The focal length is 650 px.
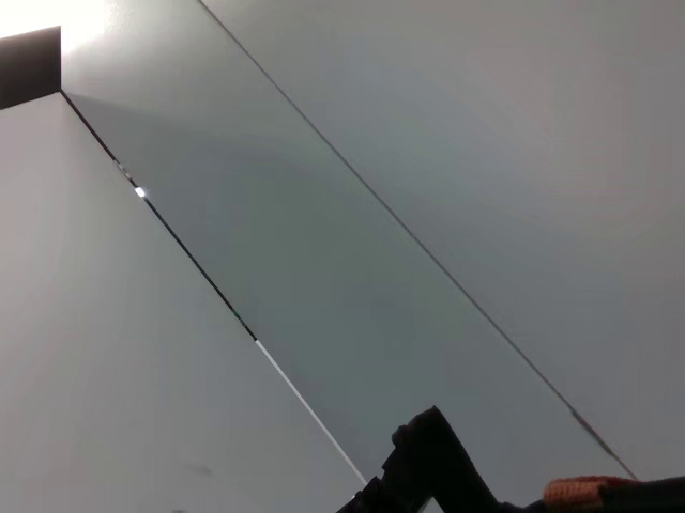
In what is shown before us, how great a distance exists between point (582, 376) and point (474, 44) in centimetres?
26.9

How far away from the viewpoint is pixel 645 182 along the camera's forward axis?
0.41 meters

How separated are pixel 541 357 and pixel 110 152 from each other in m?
0.74

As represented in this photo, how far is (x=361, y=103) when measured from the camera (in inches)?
21.95

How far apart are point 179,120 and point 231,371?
0.34m

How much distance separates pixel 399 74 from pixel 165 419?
1.794 ft

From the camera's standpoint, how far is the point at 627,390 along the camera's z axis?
492 mm

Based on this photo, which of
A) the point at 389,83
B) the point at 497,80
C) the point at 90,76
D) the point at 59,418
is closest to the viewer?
the point at 497,80

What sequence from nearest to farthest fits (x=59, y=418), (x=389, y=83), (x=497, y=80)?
(x=497, y=80), (x=389, y=83), (x=59, y=418)

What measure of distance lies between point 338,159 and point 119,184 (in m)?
0.50

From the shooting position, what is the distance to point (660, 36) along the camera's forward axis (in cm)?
36.2

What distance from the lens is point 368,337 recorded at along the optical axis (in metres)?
0.71

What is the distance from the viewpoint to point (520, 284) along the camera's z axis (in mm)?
519

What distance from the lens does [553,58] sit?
0.41 m

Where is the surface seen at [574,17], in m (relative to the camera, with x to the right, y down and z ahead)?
(0.135, -0.144, 0.393)

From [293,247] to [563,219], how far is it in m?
0.35

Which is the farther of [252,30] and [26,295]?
[26,295]

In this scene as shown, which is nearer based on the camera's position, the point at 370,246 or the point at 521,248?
the point at 521,248

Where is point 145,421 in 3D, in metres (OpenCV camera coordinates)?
(-0.258, 0.206, 0.821)

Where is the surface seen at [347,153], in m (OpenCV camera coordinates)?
(-0.002, -0.097, 0.601)

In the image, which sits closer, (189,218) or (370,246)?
(370,246)

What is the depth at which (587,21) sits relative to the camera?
1.273 feet

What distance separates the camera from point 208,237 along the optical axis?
88.7cm
